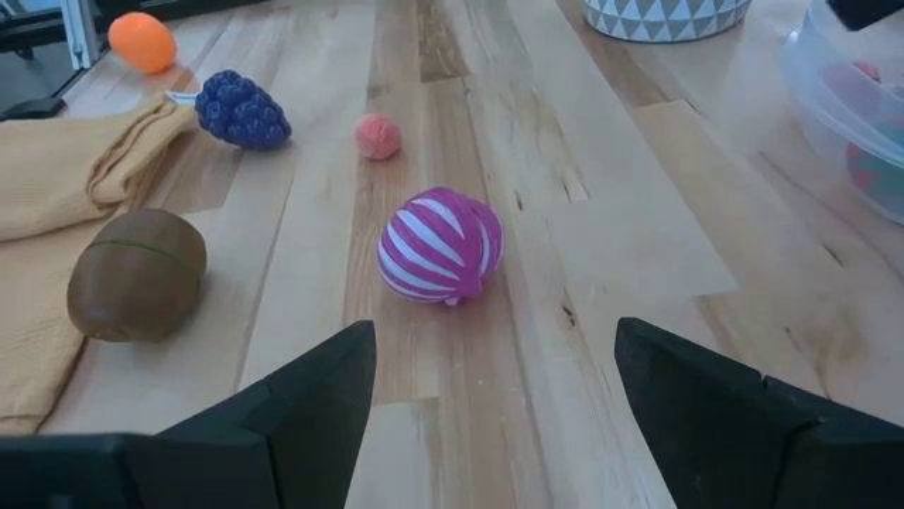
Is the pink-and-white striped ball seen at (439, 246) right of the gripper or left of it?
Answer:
left
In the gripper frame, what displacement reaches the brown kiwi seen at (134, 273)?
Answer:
left 0.150 m, then down 0.020 m, then forward 0.088 m
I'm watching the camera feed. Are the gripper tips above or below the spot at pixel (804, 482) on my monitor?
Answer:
above
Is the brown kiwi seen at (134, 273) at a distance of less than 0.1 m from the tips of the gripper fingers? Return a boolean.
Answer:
false
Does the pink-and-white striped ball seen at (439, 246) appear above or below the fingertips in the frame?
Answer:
above
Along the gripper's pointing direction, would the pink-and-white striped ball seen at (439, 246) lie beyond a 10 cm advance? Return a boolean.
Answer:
false
